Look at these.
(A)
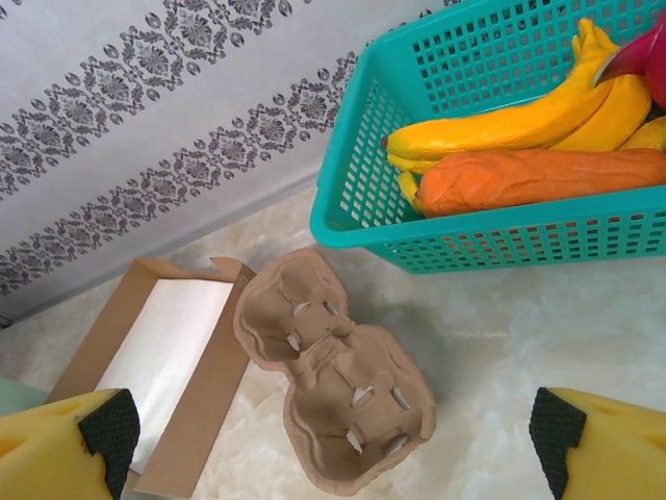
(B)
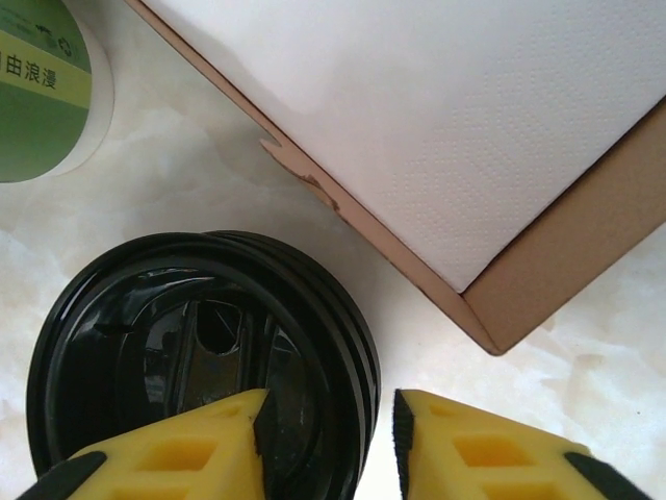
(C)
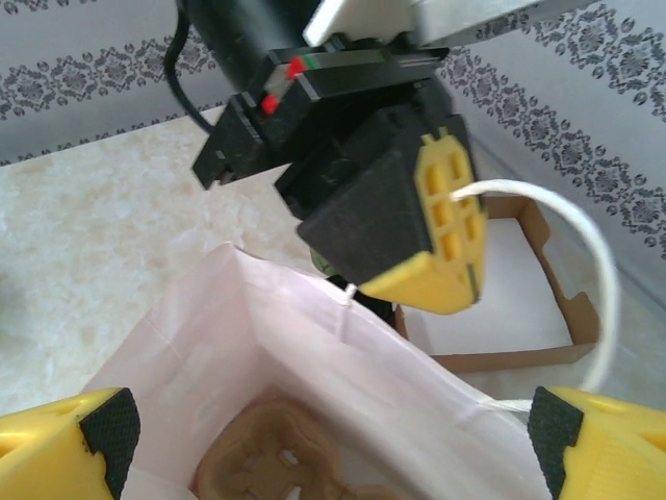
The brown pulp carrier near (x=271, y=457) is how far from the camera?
37.3 centimeters
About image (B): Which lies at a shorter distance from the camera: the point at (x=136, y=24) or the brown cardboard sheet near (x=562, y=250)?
The brown cardboard sheet near (x=562, y=250)
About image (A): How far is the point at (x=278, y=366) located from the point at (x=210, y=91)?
31.9 centimeters
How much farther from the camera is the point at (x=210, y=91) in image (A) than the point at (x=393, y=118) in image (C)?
33.0 centimeters
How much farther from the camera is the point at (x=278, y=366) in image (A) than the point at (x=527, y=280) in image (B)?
23.8 centimeters
